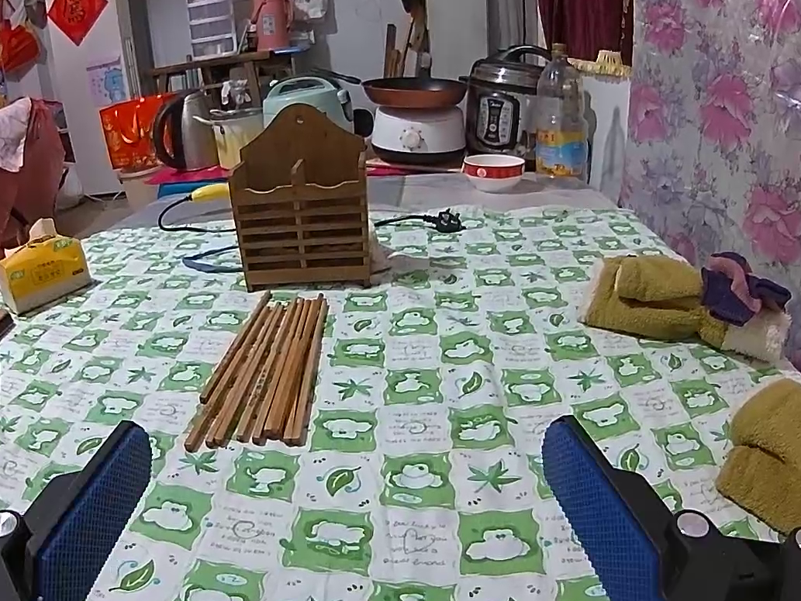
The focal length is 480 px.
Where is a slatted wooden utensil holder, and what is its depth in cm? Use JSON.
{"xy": [298, 181], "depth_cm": 48.5}
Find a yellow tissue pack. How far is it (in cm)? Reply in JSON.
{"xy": [47, 269], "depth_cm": 52.3}
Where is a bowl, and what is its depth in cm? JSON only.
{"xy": [491, 174], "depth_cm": 84.3}
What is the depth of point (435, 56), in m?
2.226
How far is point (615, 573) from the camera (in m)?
0.068
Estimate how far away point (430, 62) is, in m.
2.250
